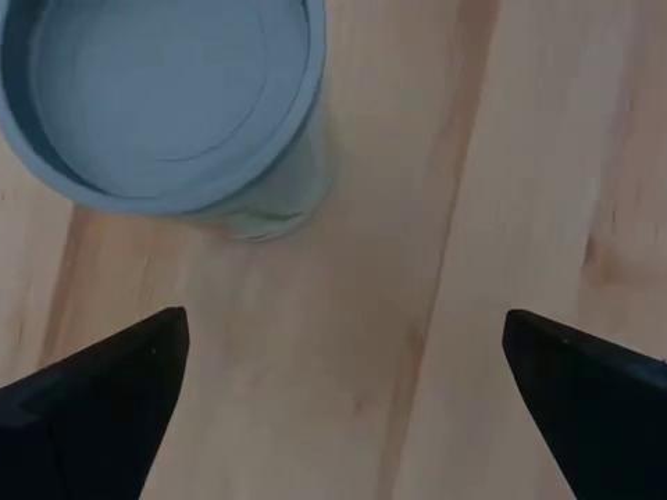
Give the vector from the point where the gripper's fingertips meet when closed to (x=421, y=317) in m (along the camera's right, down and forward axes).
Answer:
(0.025, 0.003, 0.048)

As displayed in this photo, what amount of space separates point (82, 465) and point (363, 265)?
0.111 metres

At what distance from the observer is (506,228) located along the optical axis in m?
0.158

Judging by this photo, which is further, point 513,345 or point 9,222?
point 9,222

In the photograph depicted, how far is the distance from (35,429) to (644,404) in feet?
0.285

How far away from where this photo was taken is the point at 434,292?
6.21 inches

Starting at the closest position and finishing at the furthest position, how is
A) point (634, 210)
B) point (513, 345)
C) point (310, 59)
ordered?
point (310, 59) → point (513, 345) → point (634, 210)

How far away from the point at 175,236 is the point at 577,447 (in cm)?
13.5

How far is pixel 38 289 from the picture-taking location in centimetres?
16.3

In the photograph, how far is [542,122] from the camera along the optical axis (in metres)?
0.159

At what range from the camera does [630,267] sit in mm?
156

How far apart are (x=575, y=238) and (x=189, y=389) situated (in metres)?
0.145

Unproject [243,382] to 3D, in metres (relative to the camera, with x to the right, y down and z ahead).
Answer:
(-0.032, 0.047, 0.159)

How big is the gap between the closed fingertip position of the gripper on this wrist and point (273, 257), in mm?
60

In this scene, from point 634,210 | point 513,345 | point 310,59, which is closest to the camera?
point 310,59

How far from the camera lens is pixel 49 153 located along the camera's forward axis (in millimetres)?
82

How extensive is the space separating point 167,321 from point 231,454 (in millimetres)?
88

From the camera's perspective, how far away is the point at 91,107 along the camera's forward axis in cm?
8.5

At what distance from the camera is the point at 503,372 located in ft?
0.511

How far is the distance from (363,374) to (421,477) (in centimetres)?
4.0

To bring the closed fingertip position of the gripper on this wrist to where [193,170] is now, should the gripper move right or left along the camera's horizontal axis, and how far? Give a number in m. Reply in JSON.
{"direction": "left", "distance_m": 0.031}

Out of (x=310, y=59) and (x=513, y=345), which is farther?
(x=513, y=345)

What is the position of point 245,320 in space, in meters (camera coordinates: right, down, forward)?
(-0.032, 0.025, 0.160)

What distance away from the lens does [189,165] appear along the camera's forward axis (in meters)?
0.083

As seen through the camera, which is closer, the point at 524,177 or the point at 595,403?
the point at 595,403

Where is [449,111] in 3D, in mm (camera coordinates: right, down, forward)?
(41, -49, 160)

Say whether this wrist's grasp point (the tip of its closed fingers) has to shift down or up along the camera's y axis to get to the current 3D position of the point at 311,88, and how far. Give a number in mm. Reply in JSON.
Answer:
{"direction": "up", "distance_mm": 48}
